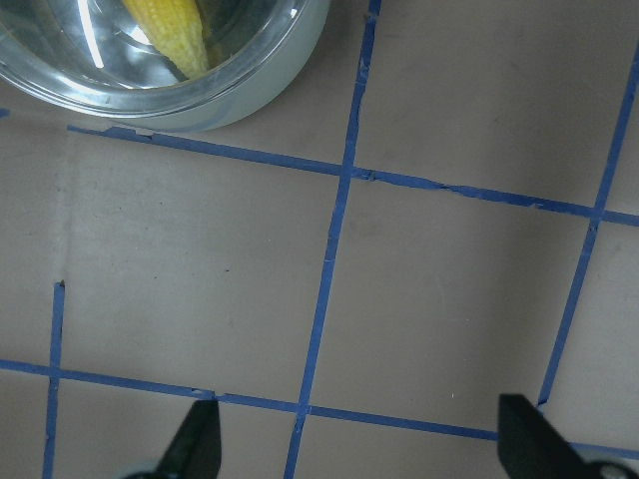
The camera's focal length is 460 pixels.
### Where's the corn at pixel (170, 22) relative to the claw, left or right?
left

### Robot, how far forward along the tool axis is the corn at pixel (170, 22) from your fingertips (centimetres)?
16.6

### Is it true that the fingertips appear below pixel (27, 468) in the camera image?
no

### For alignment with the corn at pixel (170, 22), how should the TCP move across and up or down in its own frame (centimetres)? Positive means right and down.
[-11.2, -18.4]

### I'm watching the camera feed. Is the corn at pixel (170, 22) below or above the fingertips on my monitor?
above

